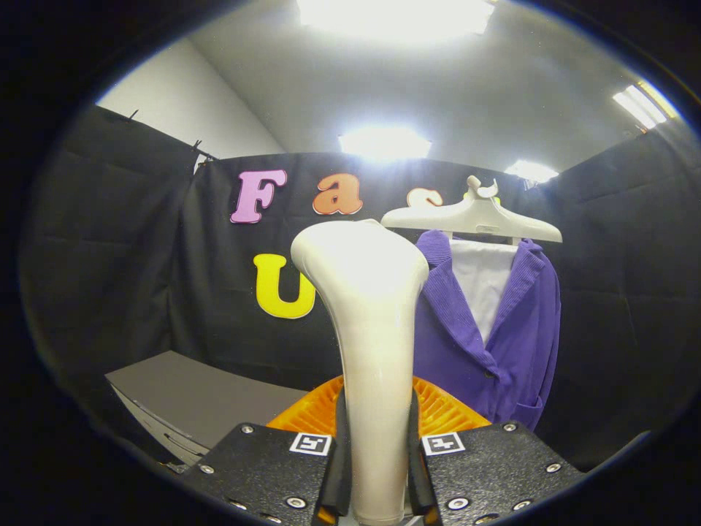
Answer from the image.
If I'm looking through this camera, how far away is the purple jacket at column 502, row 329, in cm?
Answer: Estimated at 31.8cm.
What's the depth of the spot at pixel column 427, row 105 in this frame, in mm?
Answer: Looks like 1677mm.
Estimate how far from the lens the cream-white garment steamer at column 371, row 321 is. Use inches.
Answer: The depth is 4.4in.
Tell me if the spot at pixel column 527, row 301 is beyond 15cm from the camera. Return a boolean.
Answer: True
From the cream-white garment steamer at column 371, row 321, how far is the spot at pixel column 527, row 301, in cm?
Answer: They're about 34.6cm apart.
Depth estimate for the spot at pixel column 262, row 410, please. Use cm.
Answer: 39.8cm.
